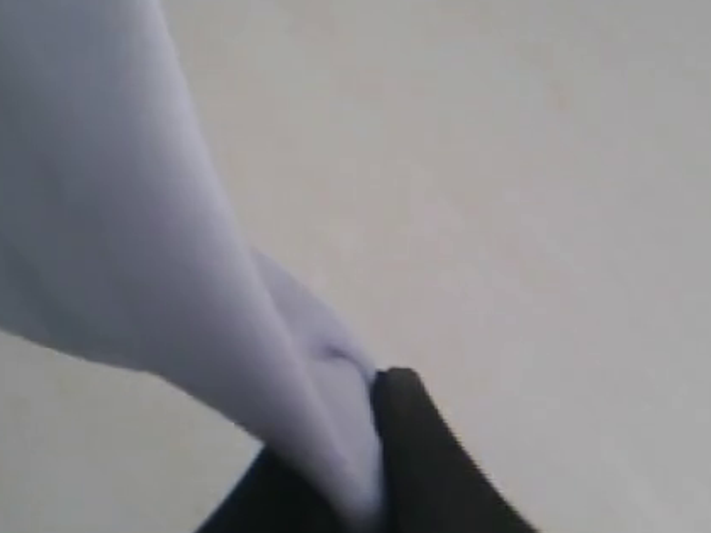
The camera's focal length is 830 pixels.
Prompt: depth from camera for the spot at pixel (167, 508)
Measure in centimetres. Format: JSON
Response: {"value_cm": 37}

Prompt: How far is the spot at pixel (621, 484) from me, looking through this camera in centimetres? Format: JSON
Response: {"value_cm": 40}

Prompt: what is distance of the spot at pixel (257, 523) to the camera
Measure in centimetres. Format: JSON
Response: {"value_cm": 8}

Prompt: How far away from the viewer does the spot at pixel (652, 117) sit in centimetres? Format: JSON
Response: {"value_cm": 44}

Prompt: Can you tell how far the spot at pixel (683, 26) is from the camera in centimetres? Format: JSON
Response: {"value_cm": 45}

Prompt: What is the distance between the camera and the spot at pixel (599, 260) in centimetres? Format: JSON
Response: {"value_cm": 42}

